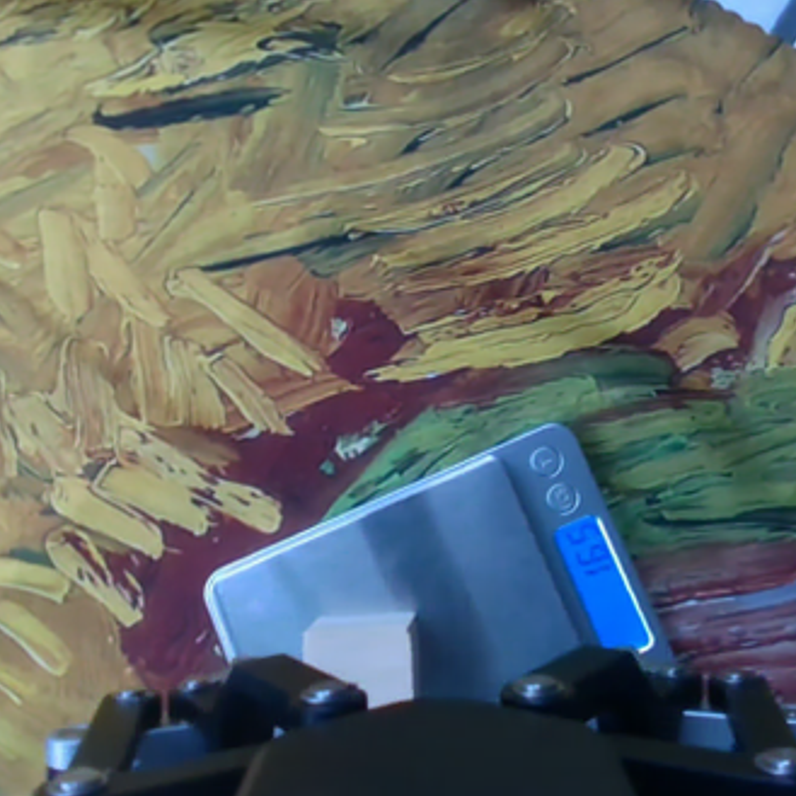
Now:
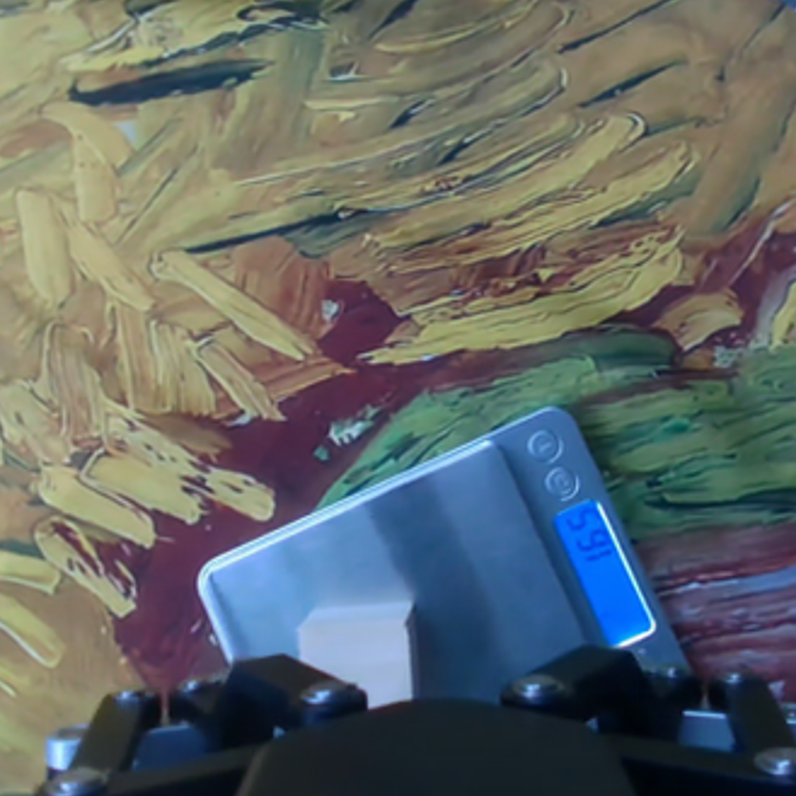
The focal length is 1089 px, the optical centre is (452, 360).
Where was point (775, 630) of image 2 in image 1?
[772, 647]
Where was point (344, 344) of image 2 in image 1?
[352, 361]
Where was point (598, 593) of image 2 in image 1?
[597, 608]
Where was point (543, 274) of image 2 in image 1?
[545, 296]
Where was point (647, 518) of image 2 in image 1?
[645, 536]
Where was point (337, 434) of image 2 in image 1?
[343, 449]
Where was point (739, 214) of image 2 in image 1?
[736, 240]
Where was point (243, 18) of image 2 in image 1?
[262, 48]
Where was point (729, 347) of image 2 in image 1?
[726, 368]
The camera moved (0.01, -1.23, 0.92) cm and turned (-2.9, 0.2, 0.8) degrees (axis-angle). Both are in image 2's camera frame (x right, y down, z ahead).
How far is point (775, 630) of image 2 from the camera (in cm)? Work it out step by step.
In image 1: (772, 647)
Lens distortion: small
With the camera's turn undone = (772, 647) rotated by (2.9, -0.2, -0.8) degrees = (768, 584)
Parallax in y = 584 − 630 = -46 px
Pixels from centre = 584 − 360 = 224 px
Depth = (focal length × move down − pixels from centre × move ahead) ÷ parallax = (1089 × (-1.23) − 224 × 0.92) ÷ (-46) = (-1339.47 − 206.08) ÷ (-46) = -1545.55 ÷ (-46) = 33.6 cm
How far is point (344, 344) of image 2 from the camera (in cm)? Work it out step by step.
In image 1: (352, 361)
Lens distortion: small
With the camera's turn undone = (352, 361) rotated by (2.9, -0.2, -0.8) degrees = (348, 307)
Parallax in y = 307 − 344 = -37 px
Pixels from centre = 307 − 360 = -53 px
Depth = (focal length × move down − pixels from centre × move ahead) ÷ parallax = (1089 × (-1.23) − (-53) × 0.92) ÷ (-37) = (-1339.47 − (-48.76)) ÷ (-37) = -1290.71 ÷ (-37) = 34.9 cm
